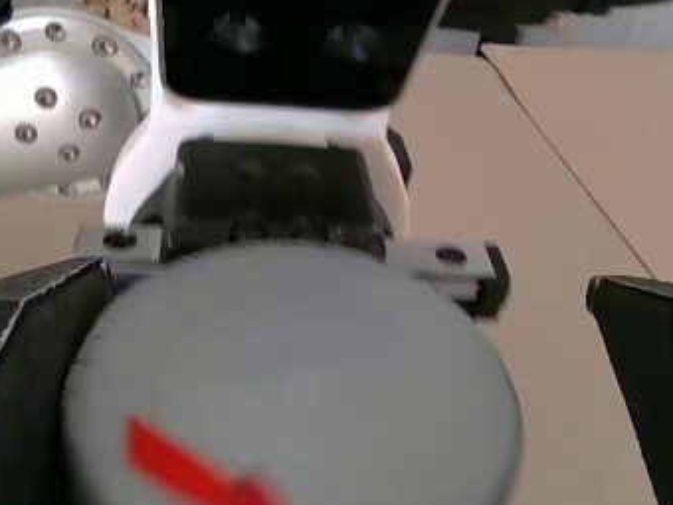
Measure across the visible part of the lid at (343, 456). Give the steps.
Physical size ≈ 4.5 cm
Edges: (65, 386), (507, 497)
Size in the image = √((507 − 65)² + (497 − 386)²) = 456 px
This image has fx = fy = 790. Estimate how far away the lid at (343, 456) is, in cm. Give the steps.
Distance from the camera = focal length × physical size / size in the image = 790 × 4.5 / 456 = 7.8 cm
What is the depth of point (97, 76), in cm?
20.1
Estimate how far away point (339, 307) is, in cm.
9.4
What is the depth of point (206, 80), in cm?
13.0
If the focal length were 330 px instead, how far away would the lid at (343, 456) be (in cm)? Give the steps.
Distance from the camera = focal length × physical size / size in the image = 330 × 4.5 / 456 = 3.3 cm
